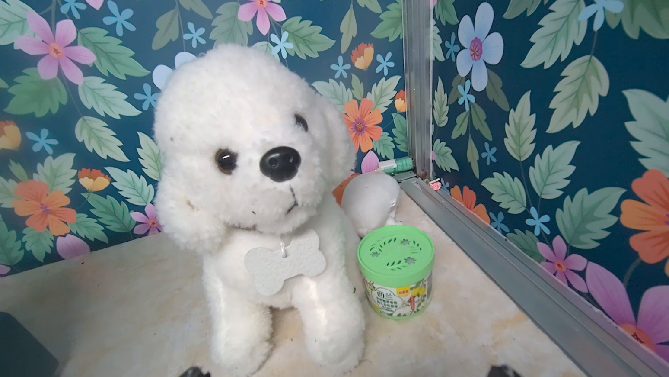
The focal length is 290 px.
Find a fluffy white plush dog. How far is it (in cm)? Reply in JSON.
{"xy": [262, 197], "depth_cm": 16.0}
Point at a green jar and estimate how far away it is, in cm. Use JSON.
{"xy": [396, 269], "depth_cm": 23.8}
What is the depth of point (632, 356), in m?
0.214
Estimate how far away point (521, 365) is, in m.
0.215
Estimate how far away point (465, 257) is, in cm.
33.0
